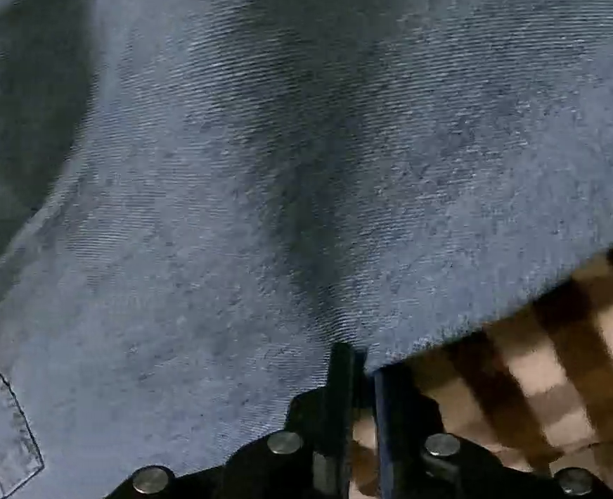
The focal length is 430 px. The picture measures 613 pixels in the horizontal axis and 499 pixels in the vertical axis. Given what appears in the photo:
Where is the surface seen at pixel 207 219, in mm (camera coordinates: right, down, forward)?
(-28, -8, 120)

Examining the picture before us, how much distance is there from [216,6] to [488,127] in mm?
75

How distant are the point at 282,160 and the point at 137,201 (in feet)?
0.182

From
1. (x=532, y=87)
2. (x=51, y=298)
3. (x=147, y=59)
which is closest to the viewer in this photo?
(x=532, y=87)

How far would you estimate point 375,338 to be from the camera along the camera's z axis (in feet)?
0.351

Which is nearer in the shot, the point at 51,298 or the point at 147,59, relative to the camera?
the point at 147,59

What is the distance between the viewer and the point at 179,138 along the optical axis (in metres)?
0.117

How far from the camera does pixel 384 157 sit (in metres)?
0.101

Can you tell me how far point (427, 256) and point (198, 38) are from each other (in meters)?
0.082

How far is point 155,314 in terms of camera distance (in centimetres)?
13.9

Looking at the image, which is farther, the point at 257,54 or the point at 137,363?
the point at 137,363

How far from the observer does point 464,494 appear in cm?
6.0

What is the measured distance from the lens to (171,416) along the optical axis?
0.475ft

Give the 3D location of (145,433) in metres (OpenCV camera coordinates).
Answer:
(-0.066, 0.072, 0.152)

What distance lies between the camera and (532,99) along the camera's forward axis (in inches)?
3.40

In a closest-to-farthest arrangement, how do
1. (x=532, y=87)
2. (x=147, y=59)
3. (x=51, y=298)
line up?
(x=532, y=87) → (x=147, y=59) → (x=51, y=298)

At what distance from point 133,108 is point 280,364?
0.090 metres

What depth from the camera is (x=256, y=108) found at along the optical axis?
10.5 cm

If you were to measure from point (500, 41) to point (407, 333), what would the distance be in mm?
74

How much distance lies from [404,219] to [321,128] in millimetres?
31

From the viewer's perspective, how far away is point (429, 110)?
9.4 cm

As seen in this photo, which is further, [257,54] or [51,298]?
[51,298]

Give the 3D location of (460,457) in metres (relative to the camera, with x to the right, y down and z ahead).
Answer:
(0.027, 0.038, 0.069)
